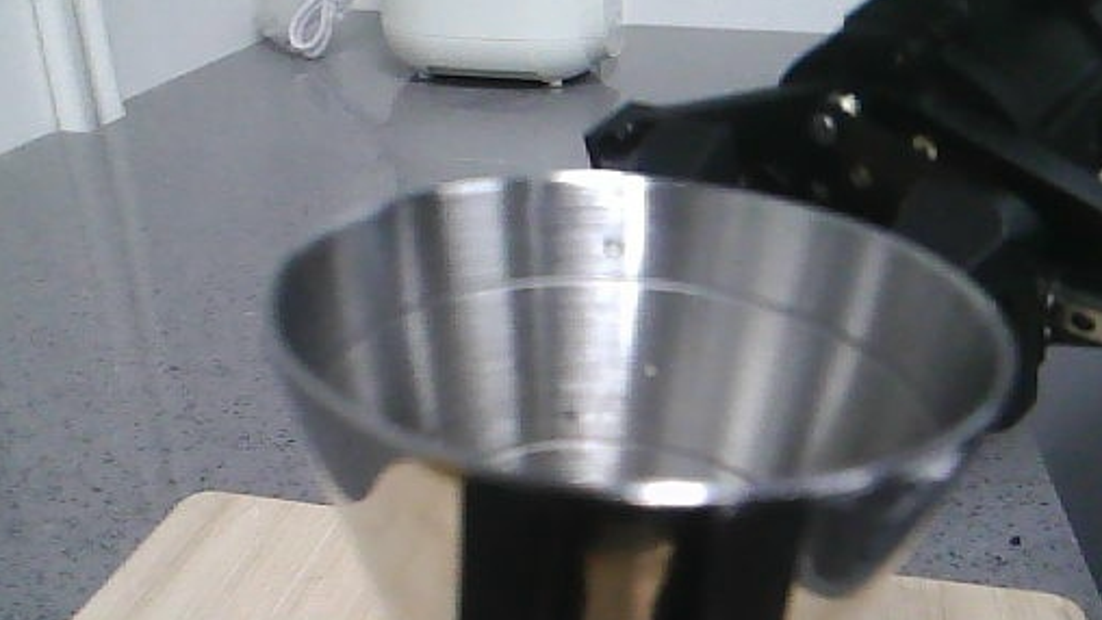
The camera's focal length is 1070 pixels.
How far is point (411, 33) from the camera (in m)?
0.969
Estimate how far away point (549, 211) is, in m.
0.120
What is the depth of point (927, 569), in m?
0.357
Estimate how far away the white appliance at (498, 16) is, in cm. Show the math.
Physical span ~ 21.9 cm
Edge pixels: (382, 16), (619, 16)
Span in pixels = 619 - 382 = 237 px
Depth = focal length * physical span / span in pixels = 1070 * 21.9 / 237 = 98.9 cm
